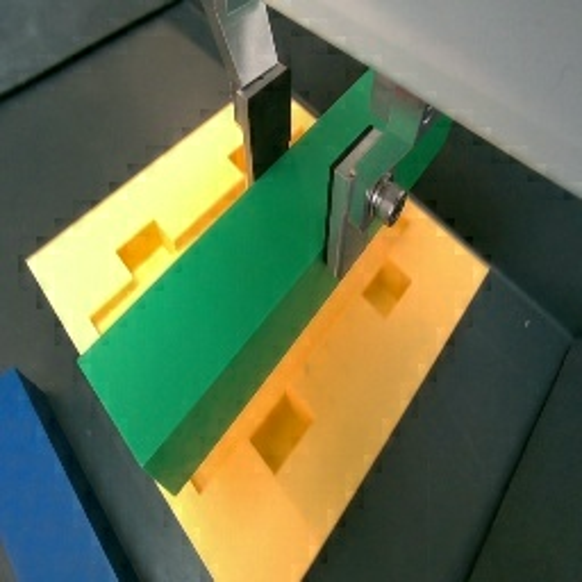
Quick one: depth of pixel x=394, y=421? Answer in a sentence.
Answer:
Looking through the camera, pixel x=394, y=421 is about 20.6 cm away.
distance camera pixel x=62, y=67
Answer in a sentence.
Answer:
In this image, the depth of pixel x=62, y=67 is roughly 41.3 cm.
What depth would a depth sensor at the camera report for pixel x=355, y=364? Answer in a sentence.
Answer:
In camera coordinates, pixel x=355, y=364 has a depth of 22.0 cm.
Which one is closer up, pixel x=173, y=160 or pixel x=378, y=203? Answer in a sentence.
Answer:
Checking pixel x=173, y=160 against pixel x=378, y=203, the one with less depth is pixel x=378, y=203.
What's the front-to-back distance from pixel x=137, y=442 to pixel x=412, y=351, relative to the camera? Answer in a sentence.
Answer:
From the viewpoint, pixel x=412, y=351 is farther than pixel x=137, y=442 by approximately 11.5 cm.
Distance, pixel x=412, y=351 to pixel x=394, y=421? Tell me briefly.
Answer:
Straight-line distance, pixel x=412, y=351 to pixel x=394, y=421: 3.8 cm.
